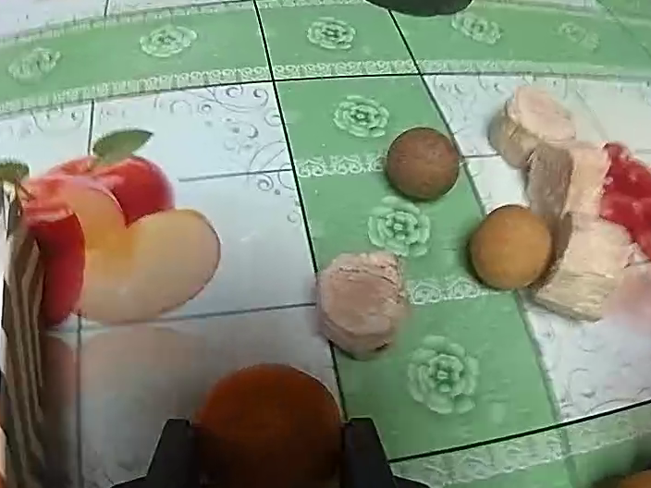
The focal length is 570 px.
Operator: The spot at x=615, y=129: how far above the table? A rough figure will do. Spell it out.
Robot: zero centimetres
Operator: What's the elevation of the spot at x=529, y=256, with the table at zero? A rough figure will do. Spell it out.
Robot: two centimetres
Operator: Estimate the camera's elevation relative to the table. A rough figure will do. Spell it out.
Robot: fourteen centimetres
